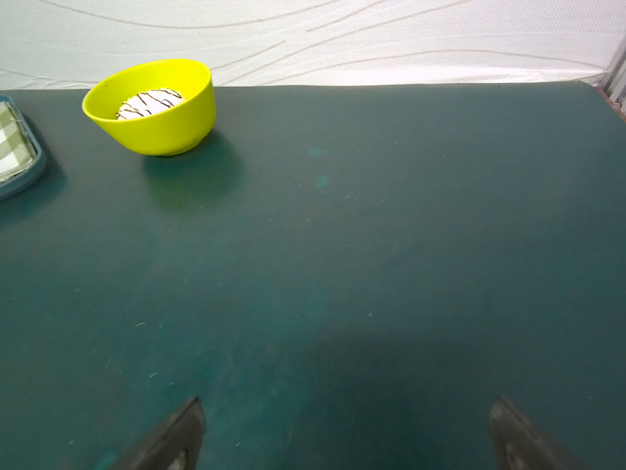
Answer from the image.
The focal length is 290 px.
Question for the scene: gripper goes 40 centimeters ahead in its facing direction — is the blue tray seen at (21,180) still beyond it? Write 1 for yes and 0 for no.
0
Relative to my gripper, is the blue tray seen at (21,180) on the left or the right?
left
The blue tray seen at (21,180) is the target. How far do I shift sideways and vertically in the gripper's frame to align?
left by 30.4 centimeters and up by 2.2 centimeters
